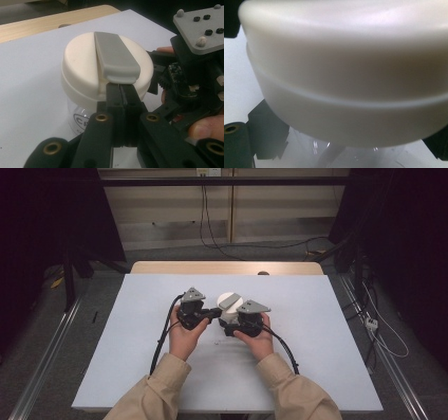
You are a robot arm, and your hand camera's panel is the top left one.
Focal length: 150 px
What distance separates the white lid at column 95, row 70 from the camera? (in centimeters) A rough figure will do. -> 11 centimeters
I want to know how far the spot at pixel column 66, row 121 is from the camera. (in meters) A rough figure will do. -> 0.20 meters
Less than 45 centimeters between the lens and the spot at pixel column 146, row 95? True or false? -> True
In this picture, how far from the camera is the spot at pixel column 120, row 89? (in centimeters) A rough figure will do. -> 9 centimeters
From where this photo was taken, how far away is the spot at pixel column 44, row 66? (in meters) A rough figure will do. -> 0.26 meters
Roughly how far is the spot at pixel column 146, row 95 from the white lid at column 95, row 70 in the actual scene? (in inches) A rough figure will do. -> 7 inches
